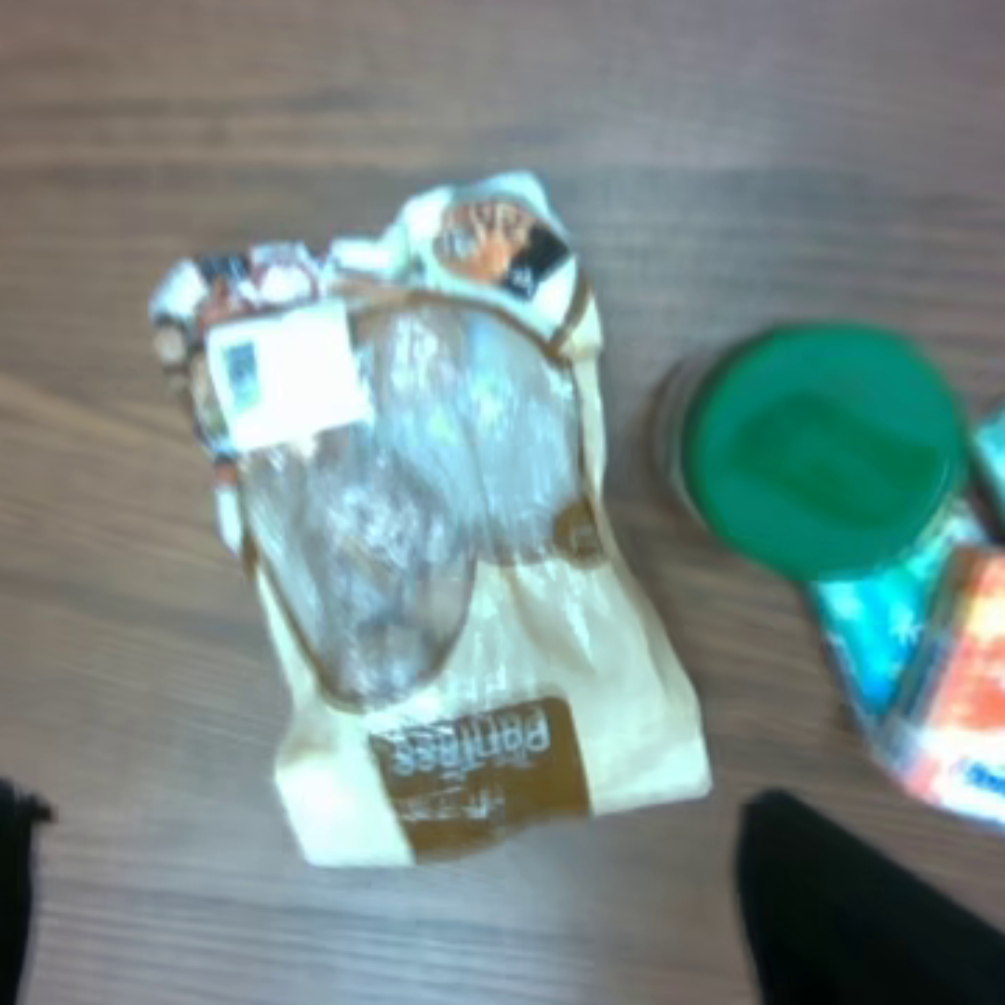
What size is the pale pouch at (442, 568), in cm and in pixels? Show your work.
True size ≈ 20.8 cm
Edges: (354, 241), (514, 831)
Size in the image = sqrt((514 - 354)^2 + (831 - 241)^2) = 611 px
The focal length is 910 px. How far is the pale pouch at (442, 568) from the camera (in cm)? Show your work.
Depth = focal length * true size / size in the image = 910 * 20.8 / 611 = 31.0 cm
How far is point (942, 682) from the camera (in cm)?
26.2
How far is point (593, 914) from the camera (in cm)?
34.0
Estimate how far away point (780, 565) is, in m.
0.231
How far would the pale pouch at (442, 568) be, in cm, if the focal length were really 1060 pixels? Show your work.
Depth = focal length * true size / size in the image = 1060 * 20.8 / 611 = 36.1 cm
